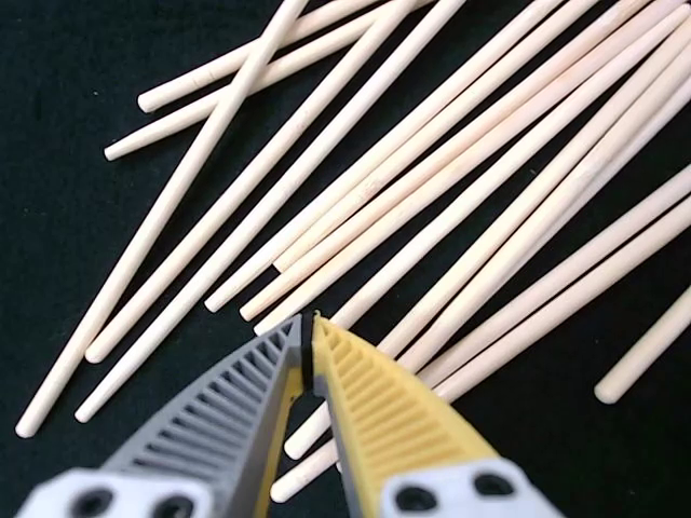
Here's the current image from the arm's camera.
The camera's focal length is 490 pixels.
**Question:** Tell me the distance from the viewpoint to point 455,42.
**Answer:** About 14.7 cm.

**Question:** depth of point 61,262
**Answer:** Maybe 15.7 cm.

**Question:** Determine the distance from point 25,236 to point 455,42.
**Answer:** About 14.9 cm.

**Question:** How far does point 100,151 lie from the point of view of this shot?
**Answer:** I'd estimate 16.0 cm.

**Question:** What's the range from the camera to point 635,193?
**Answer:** I'd say 13.3 cm.

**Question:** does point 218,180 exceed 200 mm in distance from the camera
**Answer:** Nope

